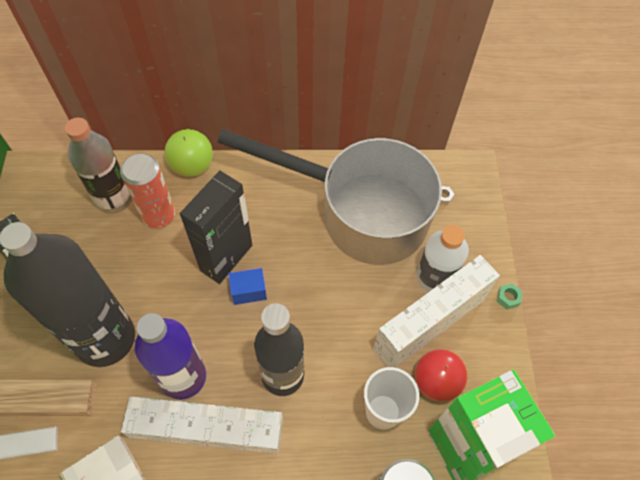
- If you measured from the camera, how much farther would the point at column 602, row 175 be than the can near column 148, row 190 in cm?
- Estimated 88.9 centimeters.
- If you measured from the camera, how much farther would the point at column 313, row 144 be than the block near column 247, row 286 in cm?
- Estimated 56.7 centimeters.
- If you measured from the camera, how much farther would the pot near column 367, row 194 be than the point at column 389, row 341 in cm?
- Estimated 20.5 centimeters.
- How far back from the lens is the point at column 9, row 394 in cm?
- About 84.1 centimeters from the camera.
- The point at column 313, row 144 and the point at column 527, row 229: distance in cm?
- About 64.3 centimeters.
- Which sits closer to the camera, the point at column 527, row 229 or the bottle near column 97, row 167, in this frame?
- The bottle near column 97, row 167 is closer.
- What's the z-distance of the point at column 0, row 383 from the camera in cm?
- That's 84.8 centimeters.
